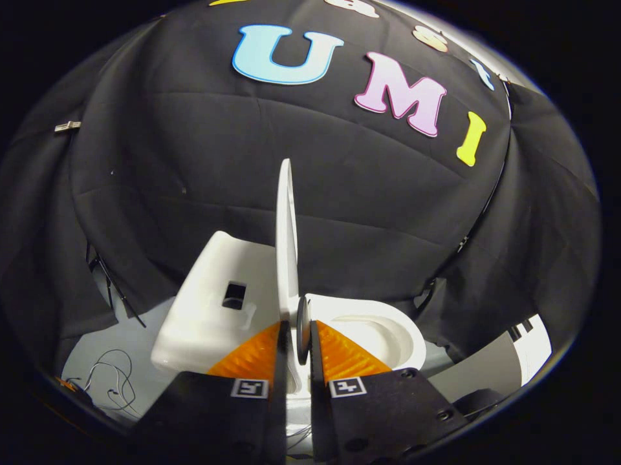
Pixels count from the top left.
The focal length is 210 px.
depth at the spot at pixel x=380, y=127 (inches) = 21.8
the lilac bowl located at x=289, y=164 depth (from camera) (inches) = no lilac bowl visible
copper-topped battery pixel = not in frame
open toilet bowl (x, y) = x=389, y=329
